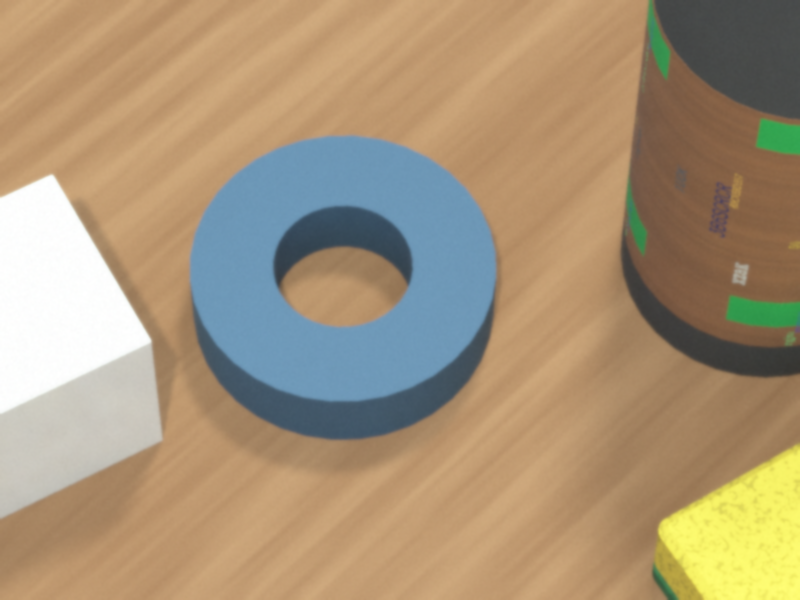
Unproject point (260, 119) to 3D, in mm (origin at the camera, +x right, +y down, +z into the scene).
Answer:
(-34, -43, 860)

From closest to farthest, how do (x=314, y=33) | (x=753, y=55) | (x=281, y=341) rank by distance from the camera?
1. (x=753, y=55)
2. (x=281, y=341)
3. (x=314, y=33)

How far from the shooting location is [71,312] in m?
0.779

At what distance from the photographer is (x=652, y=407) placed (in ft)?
2.698

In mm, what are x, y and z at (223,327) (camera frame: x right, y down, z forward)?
(-40, 6, 810)

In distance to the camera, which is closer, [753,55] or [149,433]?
[753,55]

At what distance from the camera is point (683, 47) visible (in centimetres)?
73.2

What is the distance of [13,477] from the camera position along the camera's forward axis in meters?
0.794

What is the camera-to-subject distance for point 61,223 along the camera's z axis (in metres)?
0.790

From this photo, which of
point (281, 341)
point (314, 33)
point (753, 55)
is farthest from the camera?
point (314, 33)

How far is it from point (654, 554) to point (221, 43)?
0.557ft

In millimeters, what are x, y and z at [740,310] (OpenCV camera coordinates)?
(76, 2, 801)

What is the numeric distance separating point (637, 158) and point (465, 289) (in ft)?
0.172

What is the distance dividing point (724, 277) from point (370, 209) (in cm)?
8.7

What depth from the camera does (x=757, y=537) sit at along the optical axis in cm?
77.9

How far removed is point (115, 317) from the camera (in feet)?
2.553

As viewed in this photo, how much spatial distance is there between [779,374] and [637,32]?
100 millimetres

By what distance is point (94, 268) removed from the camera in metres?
0.784

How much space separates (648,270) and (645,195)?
26mm

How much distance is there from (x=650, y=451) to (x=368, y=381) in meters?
0.068

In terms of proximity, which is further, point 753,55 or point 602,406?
point 602,406

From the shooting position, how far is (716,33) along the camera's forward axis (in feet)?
2.353

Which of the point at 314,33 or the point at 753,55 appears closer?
the point at 753,55
